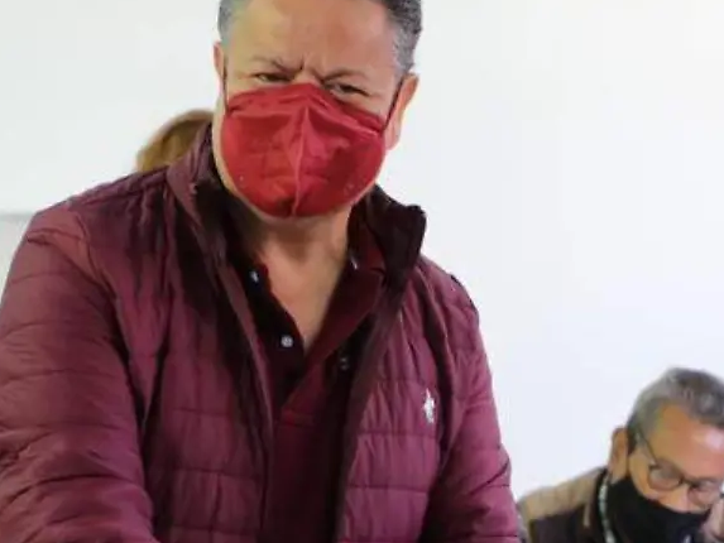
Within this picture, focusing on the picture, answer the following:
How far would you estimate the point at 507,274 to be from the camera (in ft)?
14.9

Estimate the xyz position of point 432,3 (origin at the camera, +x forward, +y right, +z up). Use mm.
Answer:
(4566, 163, 606)

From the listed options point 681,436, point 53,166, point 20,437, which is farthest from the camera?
point 53,166

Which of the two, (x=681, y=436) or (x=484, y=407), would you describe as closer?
(x=484, y=407)

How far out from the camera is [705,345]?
459 centimetres

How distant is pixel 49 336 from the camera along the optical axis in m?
1.43

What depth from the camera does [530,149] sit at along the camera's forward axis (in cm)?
457

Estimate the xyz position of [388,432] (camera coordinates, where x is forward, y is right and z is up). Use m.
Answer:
(1.51, 0.02, -0.12)

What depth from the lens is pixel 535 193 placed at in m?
4.57

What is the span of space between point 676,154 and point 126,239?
3252 mm

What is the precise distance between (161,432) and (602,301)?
126 inches

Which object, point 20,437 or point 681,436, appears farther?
point 681,436

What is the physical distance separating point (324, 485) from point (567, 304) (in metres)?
3.11

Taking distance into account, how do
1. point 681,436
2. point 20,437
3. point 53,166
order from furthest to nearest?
1. point 53,166
2. point 681,436
3. point 20,437

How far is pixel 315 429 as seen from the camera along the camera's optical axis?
150cm

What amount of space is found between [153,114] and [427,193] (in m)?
0.64

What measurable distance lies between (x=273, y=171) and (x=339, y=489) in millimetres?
241

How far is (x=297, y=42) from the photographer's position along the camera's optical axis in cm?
142

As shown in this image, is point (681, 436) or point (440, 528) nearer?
point (440, 528)

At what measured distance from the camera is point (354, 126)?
4.68 feet

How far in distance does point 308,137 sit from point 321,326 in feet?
0.55

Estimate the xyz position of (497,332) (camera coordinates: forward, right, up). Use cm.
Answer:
(454, 31, -14)

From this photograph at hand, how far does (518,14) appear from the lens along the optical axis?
458 centimetres
